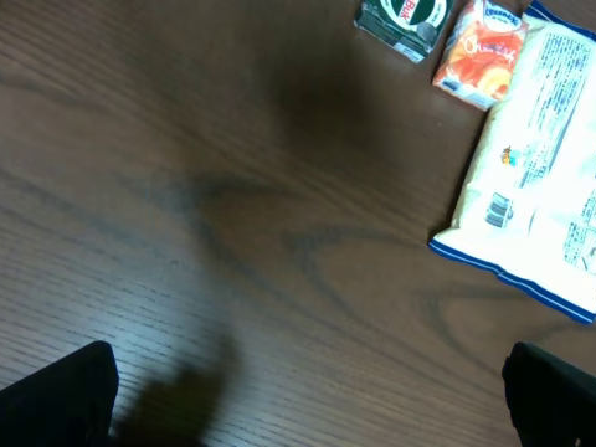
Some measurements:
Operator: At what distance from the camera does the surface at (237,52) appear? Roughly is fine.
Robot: Its depth is about 11 inches.
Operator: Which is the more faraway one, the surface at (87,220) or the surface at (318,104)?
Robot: The surface at (318,104) is farther.
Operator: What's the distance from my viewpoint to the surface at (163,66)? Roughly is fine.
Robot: Estimated at 11 inches.
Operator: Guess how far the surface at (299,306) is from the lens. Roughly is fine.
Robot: Around 11 inches.
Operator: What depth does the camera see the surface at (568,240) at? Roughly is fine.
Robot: 11 inches or so.
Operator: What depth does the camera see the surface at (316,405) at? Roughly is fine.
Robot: 11 inches from the camera.
